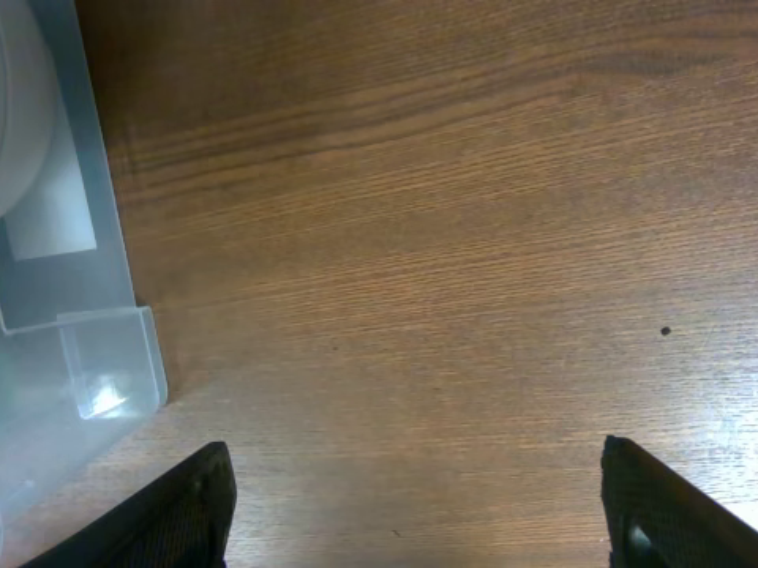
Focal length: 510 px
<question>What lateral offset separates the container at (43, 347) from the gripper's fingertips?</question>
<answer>217 millimeters to the left</answer>
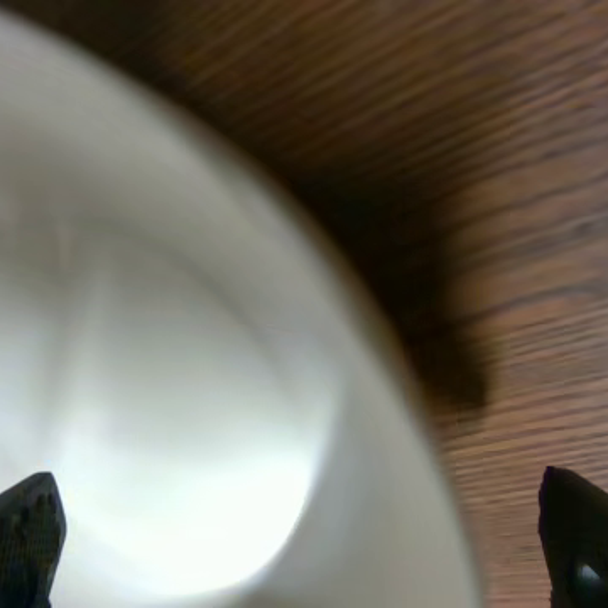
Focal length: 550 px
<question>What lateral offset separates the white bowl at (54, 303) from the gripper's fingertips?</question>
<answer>58 millimeters to the left</answer>
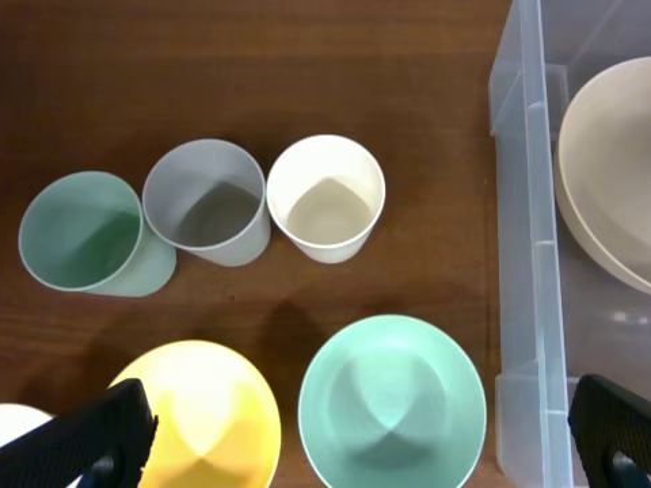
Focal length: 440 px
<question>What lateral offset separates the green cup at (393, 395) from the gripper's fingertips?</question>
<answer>21 millimeters to the right</answer>
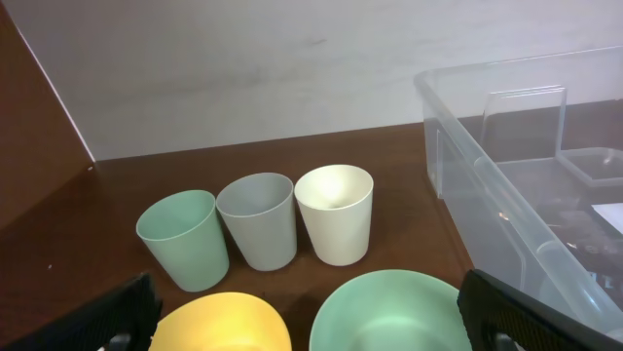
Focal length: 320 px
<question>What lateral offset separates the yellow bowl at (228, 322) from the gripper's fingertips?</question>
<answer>69 millimeters to the left</answer>
